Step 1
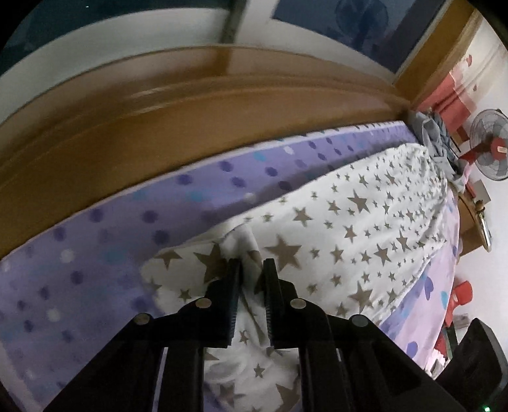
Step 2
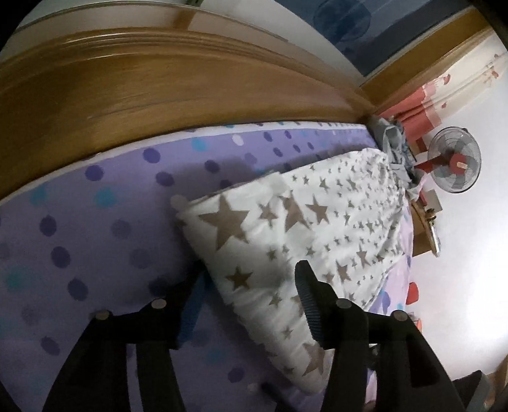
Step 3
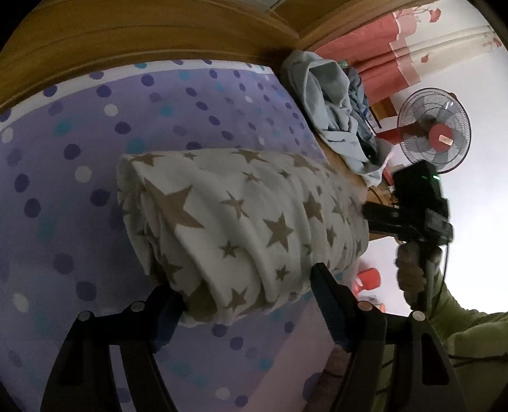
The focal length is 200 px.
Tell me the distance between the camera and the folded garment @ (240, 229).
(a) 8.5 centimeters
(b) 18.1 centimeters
(a)

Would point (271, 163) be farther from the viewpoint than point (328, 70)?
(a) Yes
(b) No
(b)

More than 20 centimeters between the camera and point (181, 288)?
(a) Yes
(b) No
(b)

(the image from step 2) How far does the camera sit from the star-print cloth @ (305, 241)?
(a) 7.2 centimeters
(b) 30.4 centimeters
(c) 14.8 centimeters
(c)

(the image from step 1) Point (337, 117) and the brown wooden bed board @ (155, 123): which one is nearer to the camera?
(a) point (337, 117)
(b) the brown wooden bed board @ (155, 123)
(b)

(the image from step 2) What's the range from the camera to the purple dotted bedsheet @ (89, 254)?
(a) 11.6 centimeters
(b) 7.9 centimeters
(b)

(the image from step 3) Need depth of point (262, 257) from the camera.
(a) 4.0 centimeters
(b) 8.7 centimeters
(b)

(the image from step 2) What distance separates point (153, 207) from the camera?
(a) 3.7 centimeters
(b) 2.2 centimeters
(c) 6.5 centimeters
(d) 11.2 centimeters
(d)

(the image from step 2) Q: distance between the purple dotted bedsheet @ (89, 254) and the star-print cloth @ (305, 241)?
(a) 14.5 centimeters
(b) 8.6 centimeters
(a)

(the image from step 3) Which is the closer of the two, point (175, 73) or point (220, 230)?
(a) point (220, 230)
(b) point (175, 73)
(a)

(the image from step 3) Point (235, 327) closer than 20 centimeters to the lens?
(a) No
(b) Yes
(b)

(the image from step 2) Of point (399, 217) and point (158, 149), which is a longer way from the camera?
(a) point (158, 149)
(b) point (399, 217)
(b)

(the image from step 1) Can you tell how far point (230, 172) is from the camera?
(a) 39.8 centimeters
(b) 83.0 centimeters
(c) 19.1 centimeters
(c)

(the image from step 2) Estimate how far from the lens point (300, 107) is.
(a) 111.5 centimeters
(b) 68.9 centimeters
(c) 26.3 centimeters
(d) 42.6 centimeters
(c)

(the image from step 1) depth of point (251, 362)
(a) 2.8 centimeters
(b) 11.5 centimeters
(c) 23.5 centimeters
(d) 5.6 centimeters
(b)

